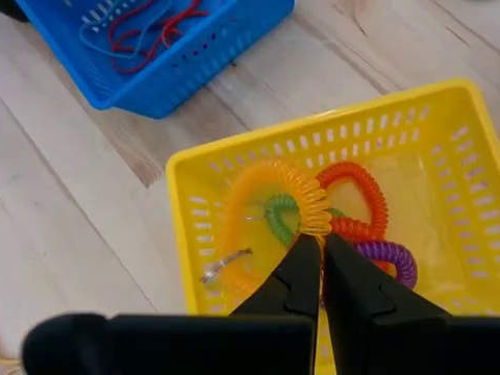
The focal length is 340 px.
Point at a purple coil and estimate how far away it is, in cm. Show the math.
Position in the image: (389, 255)
Endpoints: (370, 241), (417, 276)
Apparent size = √((417 - 370)² + (276 - 241)²) = 59 px
Real size ≈ 2.9 cm
Depth = focal length · real size / apparent size = 340 · 2.9 / 59 = 16.7 cm
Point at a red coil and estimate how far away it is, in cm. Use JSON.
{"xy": [357, 190], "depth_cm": 20.5}
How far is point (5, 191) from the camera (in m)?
0.245
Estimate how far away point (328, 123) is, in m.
0.163
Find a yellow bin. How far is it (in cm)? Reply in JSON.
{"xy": [495, 225], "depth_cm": 15.8}
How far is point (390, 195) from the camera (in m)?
0.203
